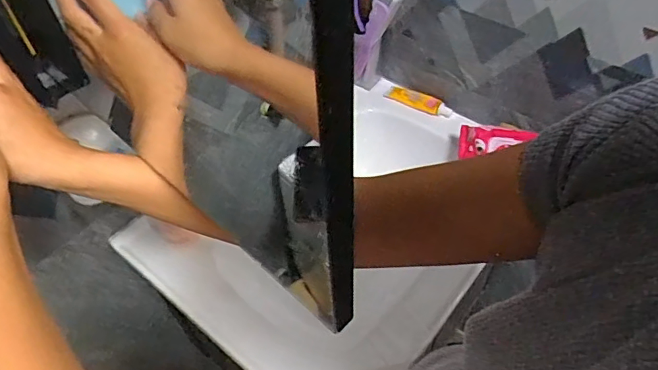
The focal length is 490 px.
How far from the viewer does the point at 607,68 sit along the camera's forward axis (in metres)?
0.686

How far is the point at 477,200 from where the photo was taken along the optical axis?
34.4cm

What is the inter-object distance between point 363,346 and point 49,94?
0.480 m

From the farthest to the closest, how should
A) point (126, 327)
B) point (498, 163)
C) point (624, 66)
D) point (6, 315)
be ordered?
point (126, 327)
point (624, 66)
point (498, 163)
point (6, 315)

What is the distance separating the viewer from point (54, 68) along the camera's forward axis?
1.556 ft

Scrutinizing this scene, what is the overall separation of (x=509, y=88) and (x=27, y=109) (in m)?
0.692

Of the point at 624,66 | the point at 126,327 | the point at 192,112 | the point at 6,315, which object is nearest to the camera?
the point at 6,315

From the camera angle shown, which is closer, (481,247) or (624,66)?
(481,247)

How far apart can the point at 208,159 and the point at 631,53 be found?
2.099 ft

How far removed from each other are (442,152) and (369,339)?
0.382 meters

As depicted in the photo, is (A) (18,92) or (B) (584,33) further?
(B) (584,33)

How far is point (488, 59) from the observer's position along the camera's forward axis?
793mm

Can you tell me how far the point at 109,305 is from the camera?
815 millimetres

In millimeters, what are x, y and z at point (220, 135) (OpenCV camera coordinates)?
(-177, -80, 800)

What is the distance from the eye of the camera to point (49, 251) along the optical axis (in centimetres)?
67.8

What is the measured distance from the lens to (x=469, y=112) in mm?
888

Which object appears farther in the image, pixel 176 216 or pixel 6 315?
pixel 176 216

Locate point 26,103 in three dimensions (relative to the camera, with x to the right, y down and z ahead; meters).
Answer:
(-0.242, -0.065, 0.393)

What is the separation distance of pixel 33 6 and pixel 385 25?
557mm

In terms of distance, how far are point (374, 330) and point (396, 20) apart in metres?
0.536

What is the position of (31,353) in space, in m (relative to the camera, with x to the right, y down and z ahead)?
(-0.167, 0.095, 0.277)

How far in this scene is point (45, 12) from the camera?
0.432 m

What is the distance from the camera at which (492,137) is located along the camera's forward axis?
77.6 centimetres
